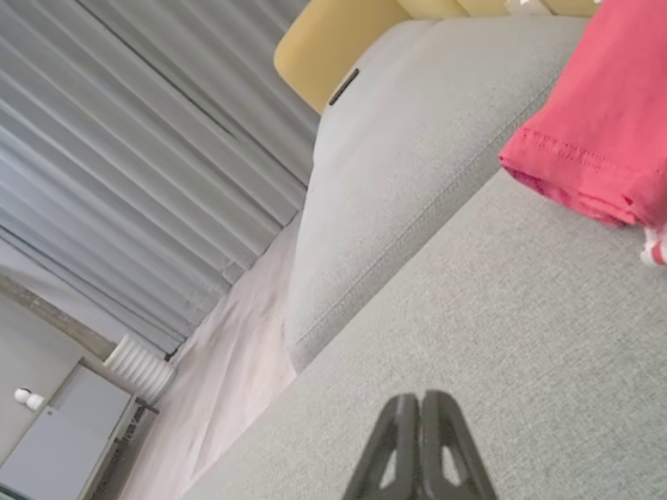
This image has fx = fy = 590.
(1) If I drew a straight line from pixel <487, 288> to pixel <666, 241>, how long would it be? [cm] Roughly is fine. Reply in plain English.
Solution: I get 11 cm.
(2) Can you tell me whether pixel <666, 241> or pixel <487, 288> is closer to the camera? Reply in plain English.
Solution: It looks like pixel <666, 241> is nearer.
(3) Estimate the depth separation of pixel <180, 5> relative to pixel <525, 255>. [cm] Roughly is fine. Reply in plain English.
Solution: By about 347 cm.
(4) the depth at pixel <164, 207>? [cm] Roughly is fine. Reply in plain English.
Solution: The camera is 414 cm from pixel <164, 207>.
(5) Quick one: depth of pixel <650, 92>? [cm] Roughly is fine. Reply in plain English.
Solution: It's about 23 cm away.
